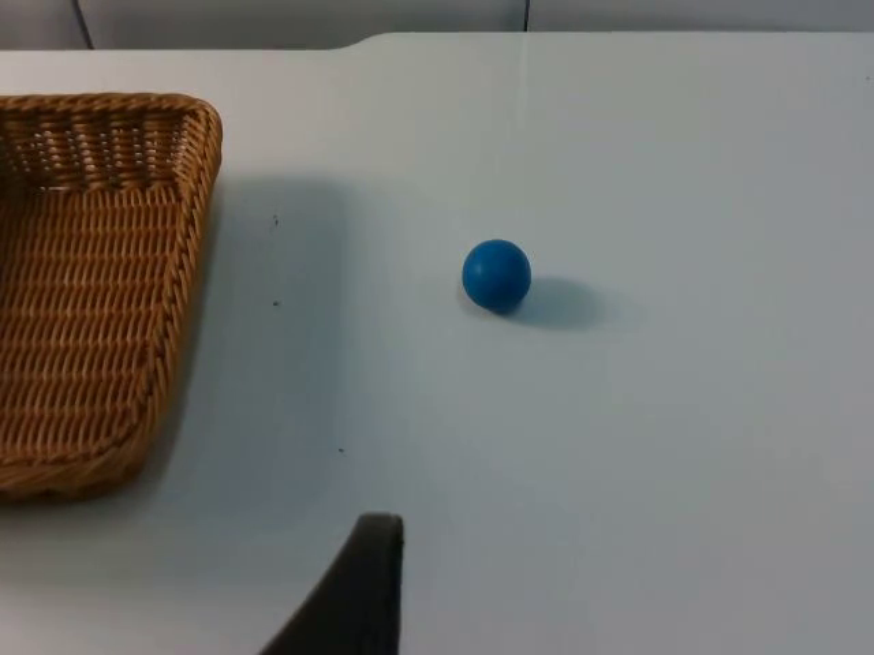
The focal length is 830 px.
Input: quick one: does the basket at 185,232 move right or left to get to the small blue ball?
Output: right
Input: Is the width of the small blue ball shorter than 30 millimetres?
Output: no
